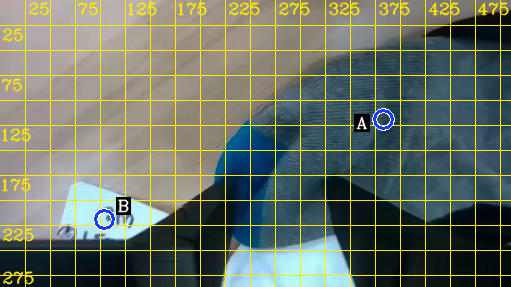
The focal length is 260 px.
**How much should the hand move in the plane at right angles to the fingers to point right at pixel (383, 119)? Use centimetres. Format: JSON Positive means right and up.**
{"right_cm": 3.9, "up_cm": 3.0}

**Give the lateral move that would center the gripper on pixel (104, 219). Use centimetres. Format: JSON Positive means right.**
{"right_cm": -8.1}

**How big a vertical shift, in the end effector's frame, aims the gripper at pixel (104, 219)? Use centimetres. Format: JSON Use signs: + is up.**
{"up_cm": -1.8}

